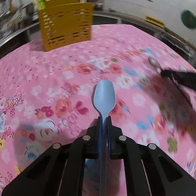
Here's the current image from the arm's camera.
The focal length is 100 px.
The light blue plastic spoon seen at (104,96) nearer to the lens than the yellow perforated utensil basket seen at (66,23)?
Yes.
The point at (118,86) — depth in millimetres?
165mm.
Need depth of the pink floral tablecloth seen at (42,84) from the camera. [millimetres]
157mm.
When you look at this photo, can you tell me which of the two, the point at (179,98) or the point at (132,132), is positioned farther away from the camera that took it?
The point at (179,98).
